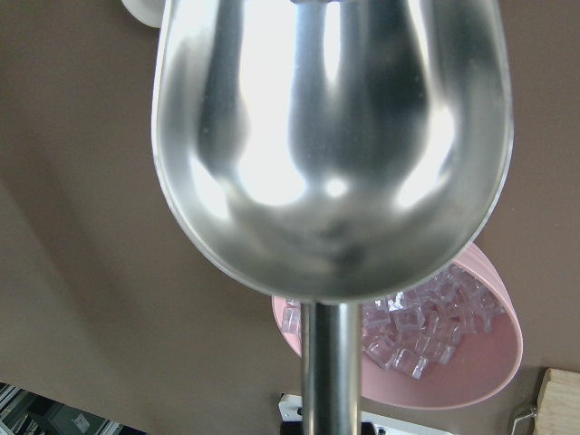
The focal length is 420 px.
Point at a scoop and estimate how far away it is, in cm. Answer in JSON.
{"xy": [333, 136], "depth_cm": 13.7}
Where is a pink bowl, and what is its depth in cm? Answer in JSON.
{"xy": [486, 362], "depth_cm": 35.1}
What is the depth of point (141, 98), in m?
0.41
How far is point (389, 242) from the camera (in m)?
0.13
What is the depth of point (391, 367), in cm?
40.9
